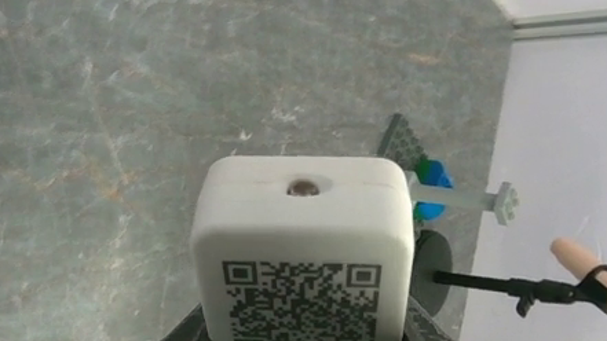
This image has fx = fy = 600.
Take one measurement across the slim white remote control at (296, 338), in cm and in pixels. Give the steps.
Real size ≈ 3.4 cm
Endpoints: (212, 338), (399, 338)
Size in the image = 399 - 212 = 187 px
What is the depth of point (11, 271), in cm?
35.0
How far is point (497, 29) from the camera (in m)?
0.868
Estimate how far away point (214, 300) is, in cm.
10.2
